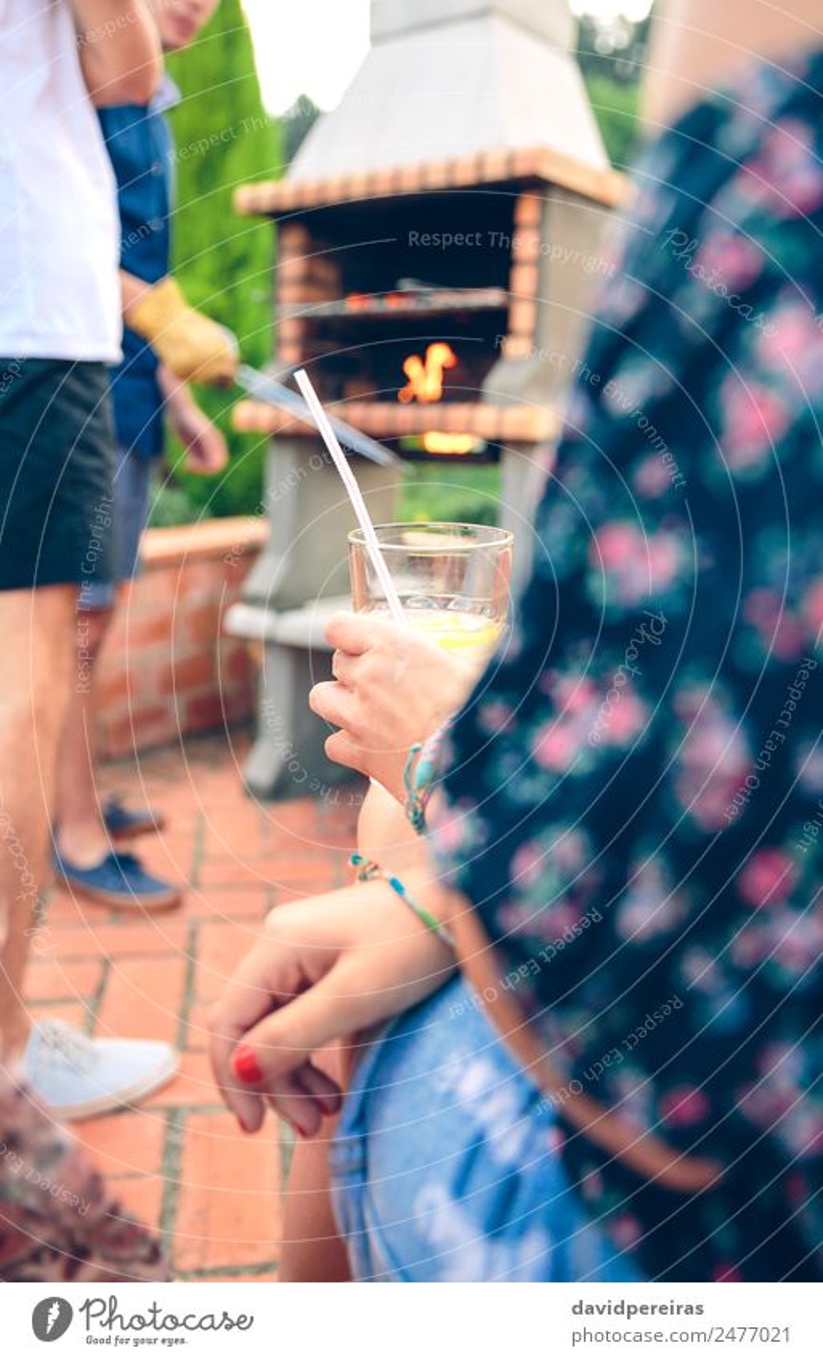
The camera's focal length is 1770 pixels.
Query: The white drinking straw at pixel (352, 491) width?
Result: ~0.6 cm
